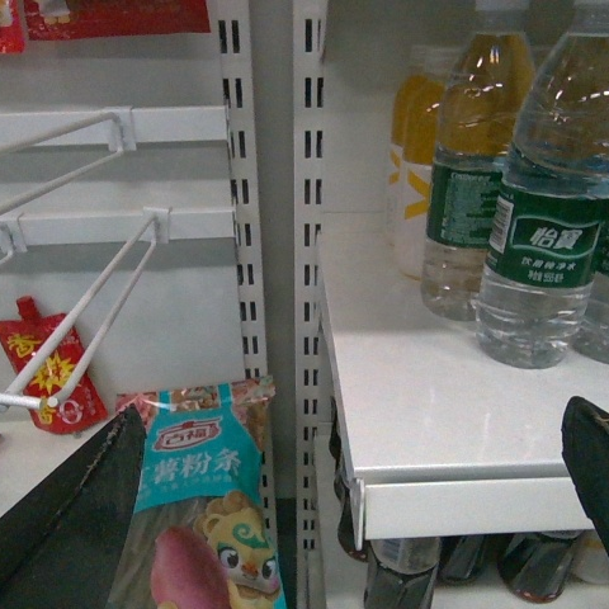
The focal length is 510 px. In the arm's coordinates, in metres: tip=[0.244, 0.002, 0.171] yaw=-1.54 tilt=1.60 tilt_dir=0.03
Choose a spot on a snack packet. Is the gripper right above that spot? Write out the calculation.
Snack packet: at (197, 506)
Going straight down, the gripper lands: below the image
Offset right in the image ~ -0.112 m
Offset up in the image ~ 0.257 m
Image right, in the arm's axes = (cos(yaw), sin(yaw)) = (cos(-1.54), sin(-1.54)) = (0.031, -1.000)
Image up, in the arm's axes = (-sin(yaw), cos(yaw)) = (1.000, 0.031)
Move = offset right * image right + offset up * image up = -0.112 * (0.031, -1.000) + 0.257 * (1.000, 0.031) = (0.254, 0.120) m
Target = tip + move = (0.244, 0.002) + (0.254, 0.120) = (0.498, 0.122) m
Length of the move = sqrt(0.254**2 + 0.120**2) = 0.281 m
Lined up (within 0.02 m)? 0.281 >= 0.02, so no
